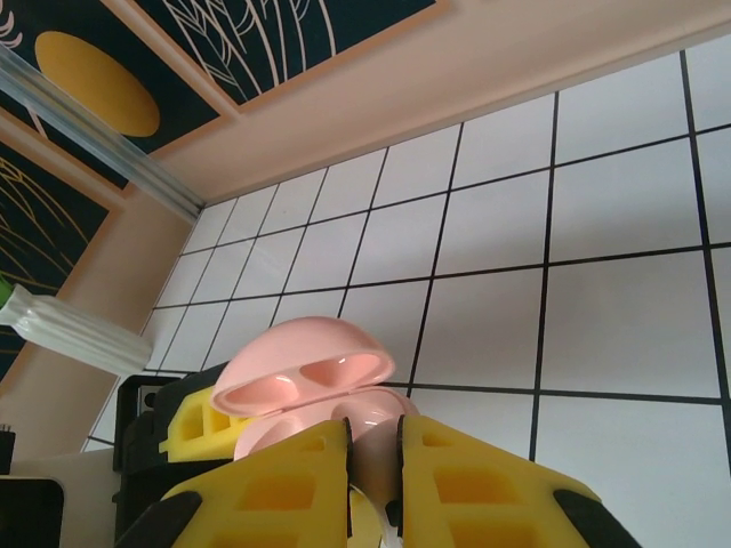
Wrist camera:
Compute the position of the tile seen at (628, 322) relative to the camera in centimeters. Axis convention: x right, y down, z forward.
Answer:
(17.0, 2.8, 28.9)
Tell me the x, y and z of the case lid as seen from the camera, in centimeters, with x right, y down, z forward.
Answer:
(-1.2, 1.8, 10.4)
